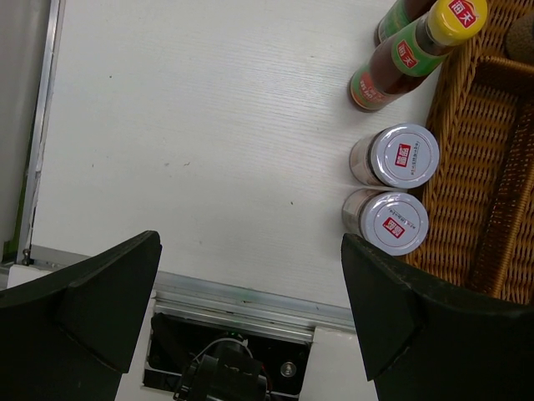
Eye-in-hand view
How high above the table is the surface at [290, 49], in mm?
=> 0
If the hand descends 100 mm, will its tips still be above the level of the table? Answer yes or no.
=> yes
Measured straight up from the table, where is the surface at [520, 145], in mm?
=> 24
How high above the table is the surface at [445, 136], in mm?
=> 61
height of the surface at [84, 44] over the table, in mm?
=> 0
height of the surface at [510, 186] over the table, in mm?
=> 28
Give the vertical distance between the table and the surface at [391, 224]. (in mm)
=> 93
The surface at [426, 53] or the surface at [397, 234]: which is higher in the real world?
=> surface at [426, 53]
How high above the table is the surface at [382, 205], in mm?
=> 92
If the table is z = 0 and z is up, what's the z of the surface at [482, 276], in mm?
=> 29
